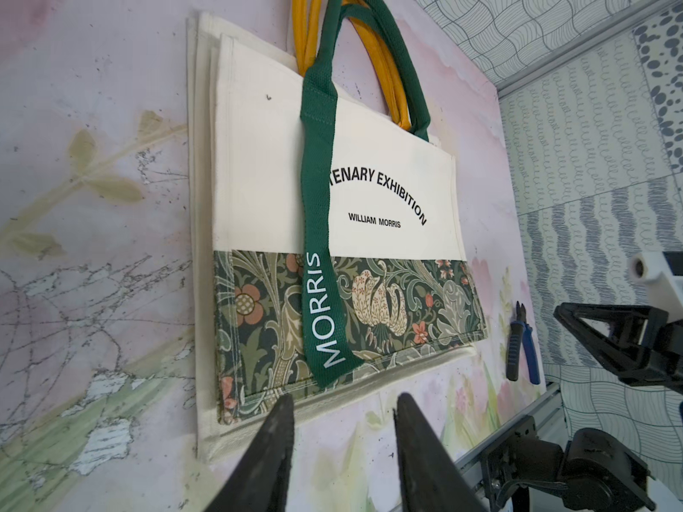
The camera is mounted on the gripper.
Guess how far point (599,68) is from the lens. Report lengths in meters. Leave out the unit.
0.646
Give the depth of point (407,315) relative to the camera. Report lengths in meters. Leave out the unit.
0.318
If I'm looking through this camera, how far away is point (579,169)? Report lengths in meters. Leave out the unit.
0.666
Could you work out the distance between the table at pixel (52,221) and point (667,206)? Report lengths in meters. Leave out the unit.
0.896
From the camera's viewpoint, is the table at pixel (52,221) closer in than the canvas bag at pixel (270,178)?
yes
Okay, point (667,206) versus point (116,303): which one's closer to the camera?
point (116,303)
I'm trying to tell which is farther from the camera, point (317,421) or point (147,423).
point (317,421)
